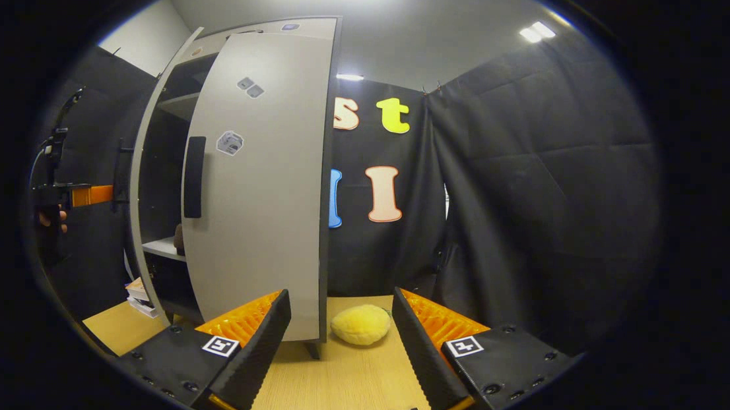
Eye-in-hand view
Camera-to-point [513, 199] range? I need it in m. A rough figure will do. 0.66
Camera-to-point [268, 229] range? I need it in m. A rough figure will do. 0.32
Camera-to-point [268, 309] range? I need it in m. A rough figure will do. 0.11
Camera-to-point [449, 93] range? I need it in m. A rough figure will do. 0.98
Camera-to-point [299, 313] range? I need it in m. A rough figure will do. 0.35
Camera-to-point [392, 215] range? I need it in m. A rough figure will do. 1.04
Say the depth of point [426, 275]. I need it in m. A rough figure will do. 1.06
